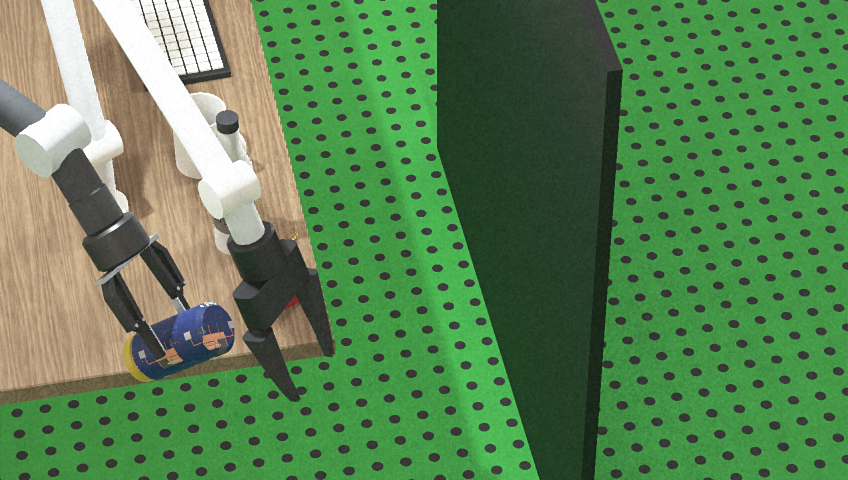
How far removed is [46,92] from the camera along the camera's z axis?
12.291 feet

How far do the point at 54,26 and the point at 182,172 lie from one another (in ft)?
1.23

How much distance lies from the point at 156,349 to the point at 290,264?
0.30 m

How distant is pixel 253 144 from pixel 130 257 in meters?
0.83

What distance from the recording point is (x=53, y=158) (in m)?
2.82

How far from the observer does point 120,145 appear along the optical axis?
3.44 m

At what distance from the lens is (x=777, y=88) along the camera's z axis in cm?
471.0

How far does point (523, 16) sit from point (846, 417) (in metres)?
0.97

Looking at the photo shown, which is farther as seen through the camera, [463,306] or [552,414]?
[463,306]

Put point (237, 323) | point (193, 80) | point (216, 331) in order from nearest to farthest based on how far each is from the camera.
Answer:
point (216, 331) → point (237, 323) → point (193, 80)

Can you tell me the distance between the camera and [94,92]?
3397 millimetres

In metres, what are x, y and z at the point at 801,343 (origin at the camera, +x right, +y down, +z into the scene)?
(0.638, 0.175, 4.247)

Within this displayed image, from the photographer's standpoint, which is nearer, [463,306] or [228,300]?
[228,300]

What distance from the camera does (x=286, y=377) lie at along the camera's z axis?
10.316ft

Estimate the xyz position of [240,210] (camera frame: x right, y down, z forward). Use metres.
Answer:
(-0.222, -0.036, 3.036)

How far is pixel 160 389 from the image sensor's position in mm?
4177

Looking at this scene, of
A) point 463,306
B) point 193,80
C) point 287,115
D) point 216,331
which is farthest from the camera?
point 287,115

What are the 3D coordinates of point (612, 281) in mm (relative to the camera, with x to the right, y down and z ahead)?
(326, 72, 4352)

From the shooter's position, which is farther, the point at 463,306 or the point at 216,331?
the point at 463,306

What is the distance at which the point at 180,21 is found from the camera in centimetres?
383.6

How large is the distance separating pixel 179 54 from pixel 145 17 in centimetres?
10.6

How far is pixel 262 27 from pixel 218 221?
1.43 meters

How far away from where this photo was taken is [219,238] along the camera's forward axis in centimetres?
349.0
